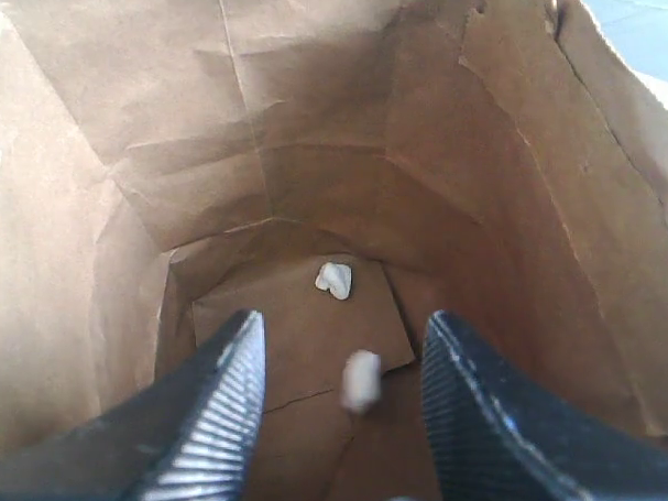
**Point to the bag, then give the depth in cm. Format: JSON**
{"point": [315, 149], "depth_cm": 28.4}

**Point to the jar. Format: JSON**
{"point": null}

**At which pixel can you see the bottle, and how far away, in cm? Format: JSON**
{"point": null, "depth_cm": null}

